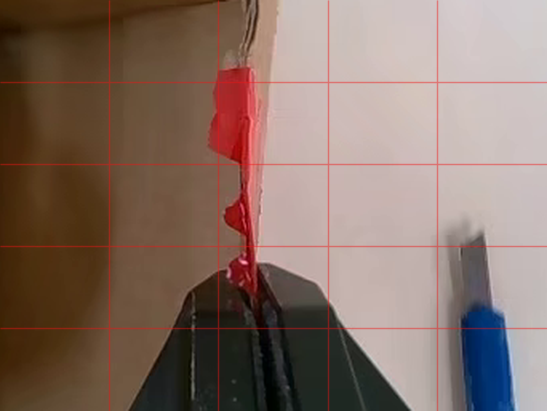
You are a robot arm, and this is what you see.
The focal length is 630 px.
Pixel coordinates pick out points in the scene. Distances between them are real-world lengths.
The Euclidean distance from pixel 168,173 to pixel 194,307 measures 11 centimetres.
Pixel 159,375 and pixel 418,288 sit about 17 centimetres from each other.
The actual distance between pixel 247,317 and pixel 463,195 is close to 17 centimetres.
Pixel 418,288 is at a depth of 22 centimetres.
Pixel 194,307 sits 8 centimetres from the camera.
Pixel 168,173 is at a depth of 18 centimetres.
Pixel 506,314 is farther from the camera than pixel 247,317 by 14 centimetres.
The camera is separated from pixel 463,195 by 23 centimetres.
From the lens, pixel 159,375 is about 7 centimetres away.
